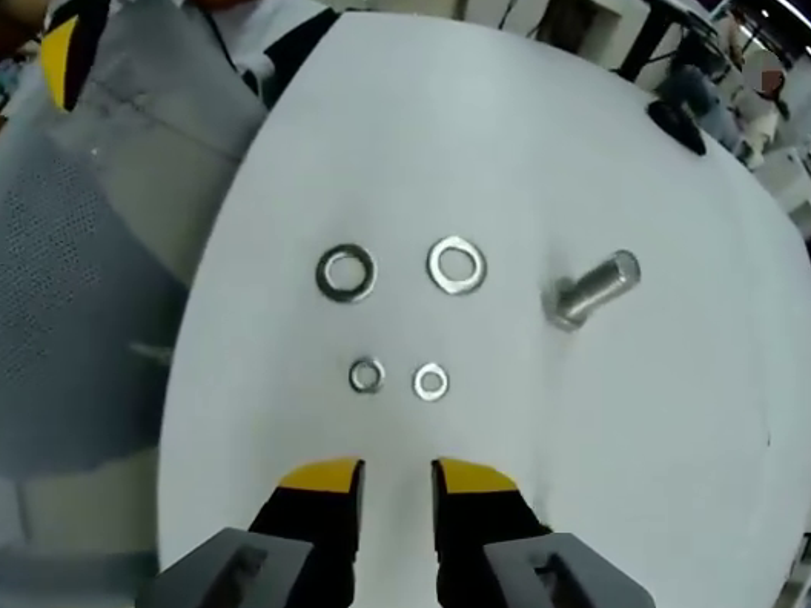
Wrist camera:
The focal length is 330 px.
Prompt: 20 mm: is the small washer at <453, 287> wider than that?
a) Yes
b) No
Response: a

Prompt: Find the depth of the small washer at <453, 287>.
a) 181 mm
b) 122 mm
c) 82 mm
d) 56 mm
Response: a

